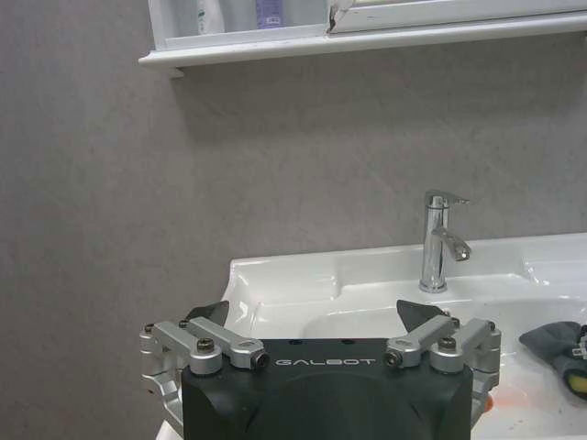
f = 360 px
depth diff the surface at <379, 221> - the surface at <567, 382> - 0.203 m
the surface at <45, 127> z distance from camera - 0.693 m
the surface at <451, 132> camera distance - 0.685 m
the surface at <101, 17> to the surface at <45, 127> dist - 0.234 m
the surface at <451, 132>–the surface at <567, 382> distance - 0.449 m
